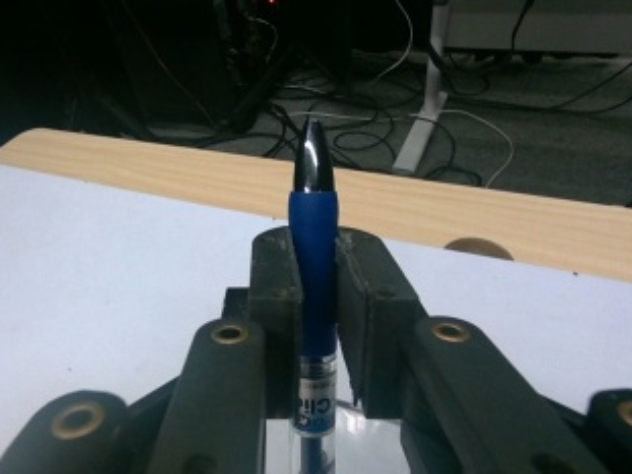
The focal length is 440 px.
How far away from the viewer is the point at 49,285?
0.31 metres

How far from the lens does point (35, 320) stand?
286 mm

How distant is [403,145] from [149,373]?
1386 millimetres

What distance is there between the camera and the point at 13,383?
0.828ft

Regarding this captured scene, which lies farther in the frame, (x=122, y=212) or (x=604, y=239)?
(x=122, y=212)

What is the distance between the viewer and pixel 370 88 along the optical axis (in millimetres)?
1834

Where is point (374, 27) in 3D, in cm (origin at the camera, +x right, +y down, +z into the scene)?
(24.2, -87.9, 188.5)

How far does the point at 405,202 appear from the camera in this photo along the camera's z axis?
1.224 ft

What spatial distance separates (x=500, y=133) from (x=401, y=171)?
1.362 feet

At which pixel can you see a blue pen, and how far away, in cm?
(311, 249), 9.8 cm

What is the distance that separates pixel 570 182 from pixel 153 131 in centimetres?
143.1

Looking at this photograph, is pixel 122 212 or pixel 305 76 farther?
pixel 305 76

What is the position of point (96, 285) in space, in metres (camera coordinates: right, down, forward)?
(-0.158, 0.035, 0.304)

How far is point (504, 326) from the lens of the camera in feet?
0.85

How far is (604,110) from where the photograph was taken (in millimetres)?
1587

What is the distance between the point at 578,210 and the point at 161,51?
4.774 feet

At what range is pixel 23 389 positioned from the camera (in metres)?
0.25

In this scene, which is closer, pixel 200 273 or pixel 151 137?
pixel 200 273
